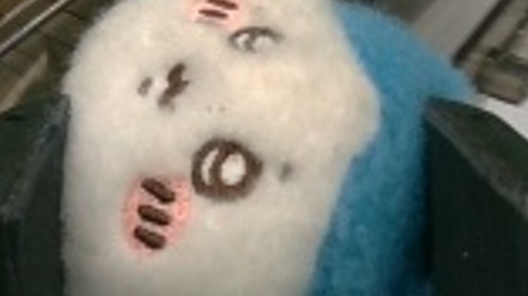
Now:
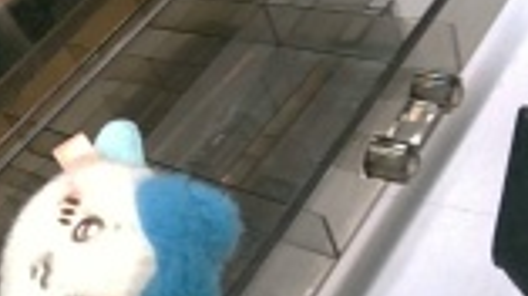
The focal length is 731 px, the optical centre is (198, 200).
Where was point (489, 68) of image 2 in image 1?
out of view
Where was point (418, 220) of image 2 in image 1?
hidden
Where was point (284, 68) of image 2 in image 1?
out of view
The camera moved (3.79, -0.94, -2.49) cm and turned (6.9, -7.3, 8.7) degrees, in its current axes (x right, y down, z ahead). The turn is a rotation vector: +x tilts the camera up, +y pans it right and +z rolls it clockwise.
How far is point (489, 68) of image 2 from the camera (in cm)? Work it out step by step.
In image 1: out of view, so can't triangulate
Estimated depth ≈ 30.3 cm
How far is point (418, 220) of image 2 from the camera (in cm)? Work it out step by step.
In image 1: hidden, so can't triangulate
Estimated depth ≈ 26.4 cm
